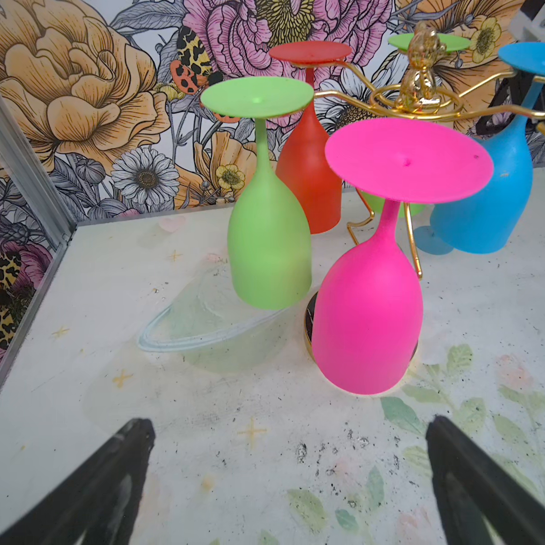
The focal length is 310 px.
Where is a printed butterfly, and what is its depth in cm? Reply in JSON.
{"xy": [192, 72], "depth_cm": 52.4}
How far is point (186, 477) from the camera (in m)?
0.32
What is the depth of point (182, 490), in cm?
31.5
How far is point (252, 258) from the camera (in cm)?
26.0
